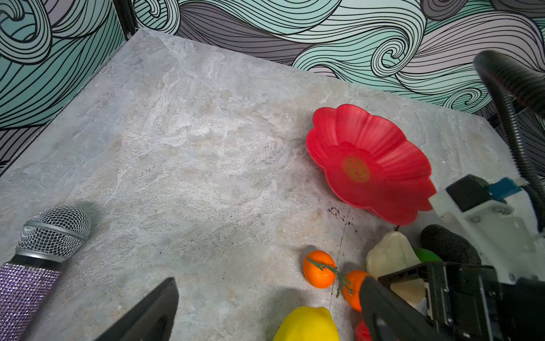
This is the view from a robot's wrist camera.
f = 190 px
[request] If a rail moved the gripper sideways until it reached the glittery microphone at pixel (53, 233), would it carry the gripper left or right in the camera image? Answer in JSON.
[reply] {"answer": "left"}
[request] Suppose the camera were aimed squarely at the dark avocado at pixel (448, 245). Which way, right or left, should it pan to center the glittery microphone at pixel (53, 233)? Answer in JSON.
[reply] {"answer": "left"}
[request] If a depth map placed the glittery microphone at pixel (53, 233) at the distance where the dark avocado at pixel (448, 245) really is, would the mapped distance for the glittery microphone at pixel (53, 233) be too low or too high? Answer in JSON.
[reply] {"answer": "too high"}
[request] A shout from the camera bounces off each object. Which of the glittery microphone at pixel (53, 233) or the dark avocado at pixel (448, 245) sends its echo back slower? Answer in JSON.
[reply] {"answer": "the dark avocado"}
